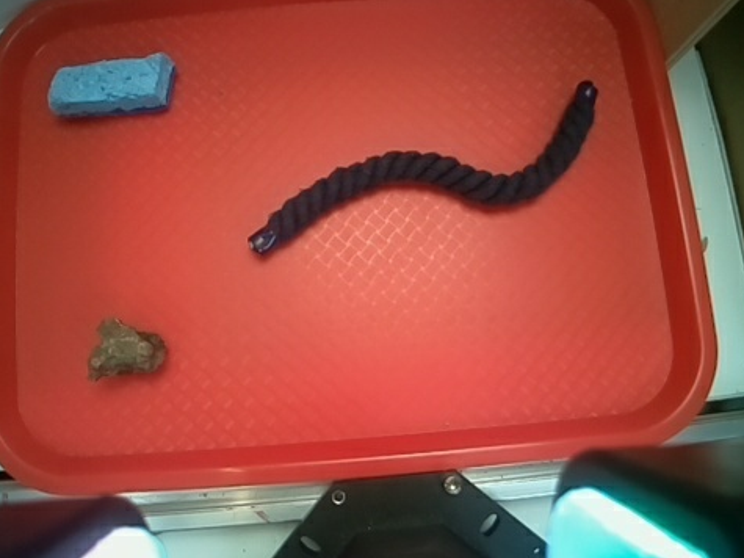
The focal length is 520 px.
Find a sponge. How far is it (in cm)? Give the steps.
Pixel: (113, 83)
Edge pixels: (109, 59), (114, 115)
Apparent size = √((114 - 109)² + (115 - 59)²) = 56 px
Physical size ≈ 3.3 cm
Distance from the camera = focal length × physical size / apparent size = 520 × 3.3 / 56 = 30.6 cm
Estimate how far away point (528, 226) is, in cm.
29.1
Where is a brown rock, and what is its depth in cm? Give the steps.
Pixel: (126, 350)
Edge pixels: (93, 350), (163, 342)
Apparent size = √((163 - 93)² + (350 - 342)²) = 70 px
Physical size ≈ 3.5 cm
Distance from the camera = focal length × physical size / apparent size = 520 × 3.5 / 70 = 26.0 cm
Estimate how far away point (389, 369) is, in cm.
28.3
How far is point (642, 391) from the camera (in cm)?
28.2
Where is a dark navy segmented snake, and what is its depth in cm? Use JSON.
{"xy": [429, 179], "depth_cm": 28.3}
